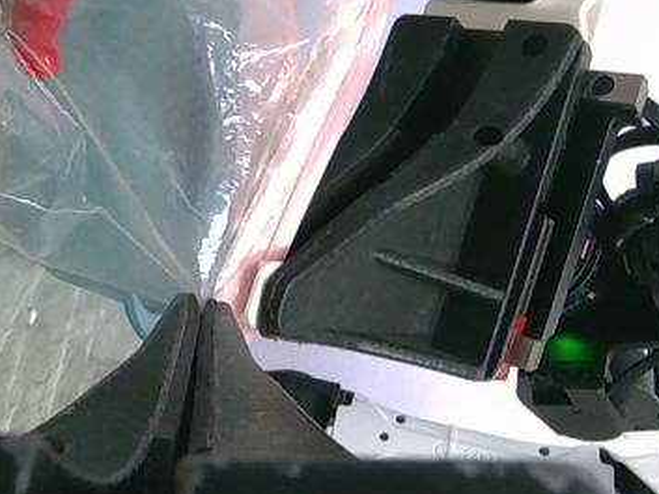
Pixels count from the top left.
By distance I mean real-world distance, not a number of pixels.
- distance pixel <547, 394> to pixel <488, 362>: 13.1 centimeters
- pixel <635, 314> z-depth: 30.7 centimeters
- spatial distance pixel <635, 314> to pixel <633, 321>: 0.3 centimeters
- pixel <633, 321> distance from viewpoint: 30.7 centimeters
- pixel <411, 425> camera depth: 54.4 centimeters
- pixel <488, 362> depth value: 20.8 centimeters
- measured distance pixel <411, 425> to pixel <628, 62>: 44.4 centimeters
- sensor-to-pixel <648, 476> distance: 42.3 centimeters
